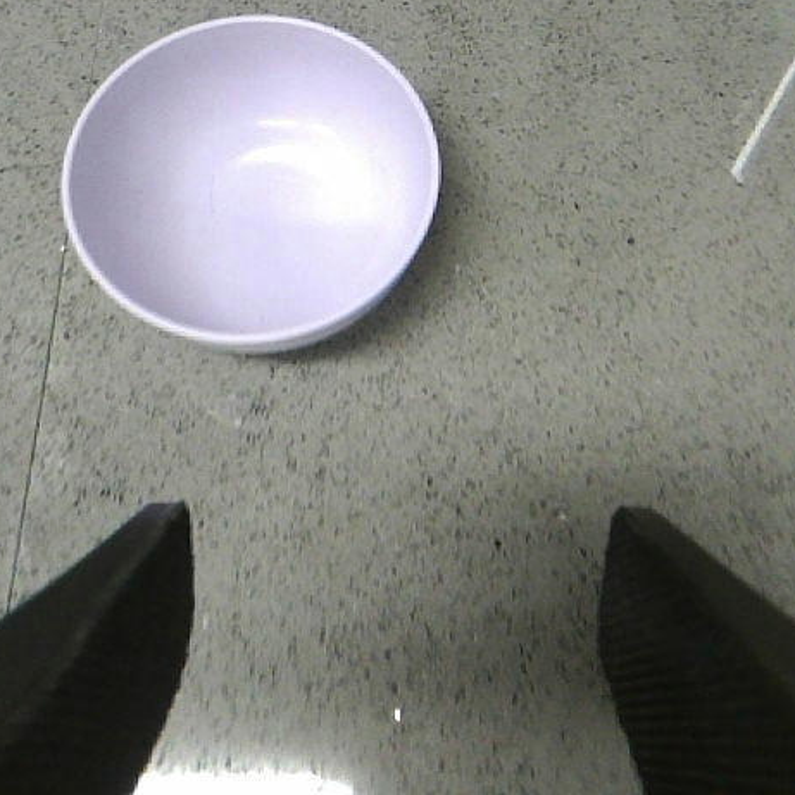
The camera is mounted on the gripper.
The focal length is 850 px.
the bowl @ <250, 183> height off gripper centerline, wrist view - 1.0 centimetres up
the bowl @ <250, 183> side-to-side offset relative to the gripper - 6.0 centimetres left
forward distance from the fingertips along the approach axis to the bowl @ <250, 183> - 25.4 centimetres
